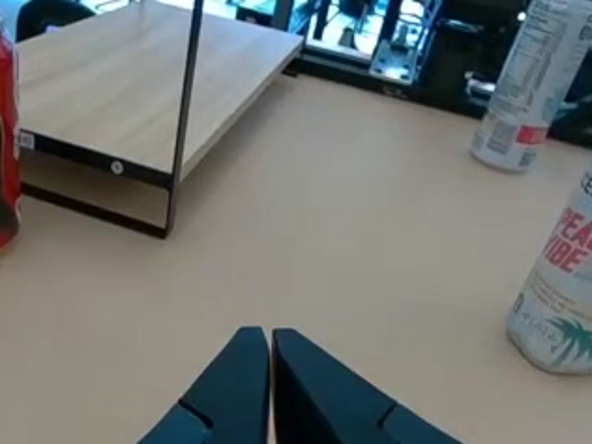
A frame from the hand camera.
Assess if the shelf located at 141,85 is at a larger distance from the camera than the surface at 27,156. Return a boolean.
true

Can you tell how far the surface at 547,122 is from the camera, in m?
0.569 meters

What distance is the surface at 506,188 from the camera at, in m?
0.563 meters

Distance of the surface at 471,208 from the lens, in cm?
51.0 centimeters

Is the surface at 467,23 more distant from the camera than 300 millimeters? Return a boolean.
true

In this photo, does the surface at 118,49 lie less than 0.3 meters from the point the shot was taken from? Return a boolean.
false

